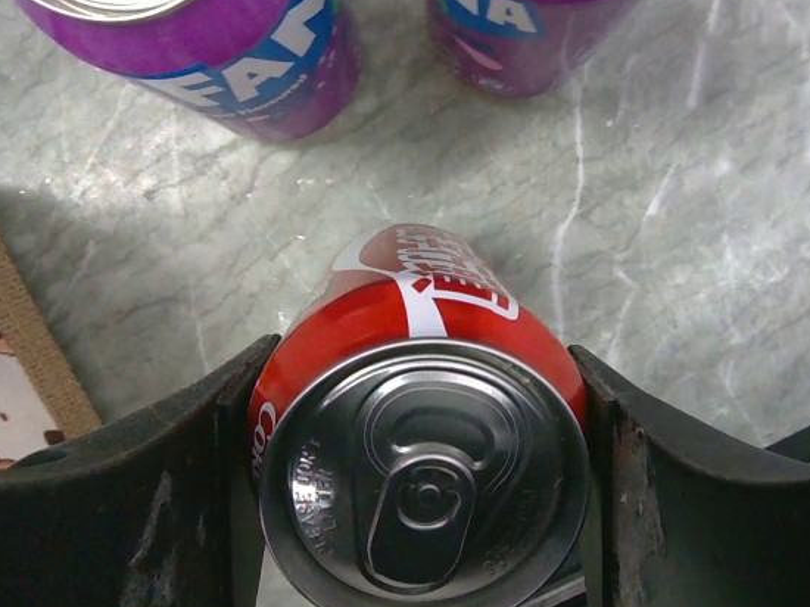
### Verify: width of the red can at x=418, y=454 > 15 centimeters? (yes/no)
no

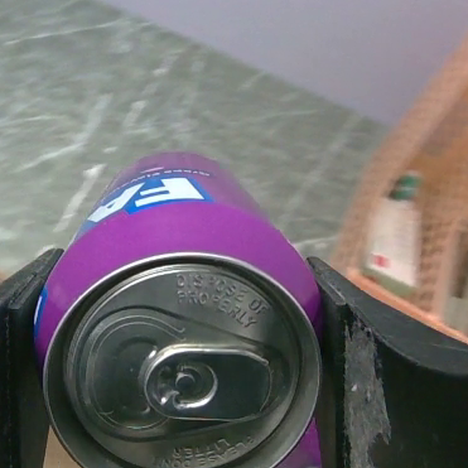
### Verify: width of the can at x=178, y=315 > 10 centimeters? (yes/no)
no

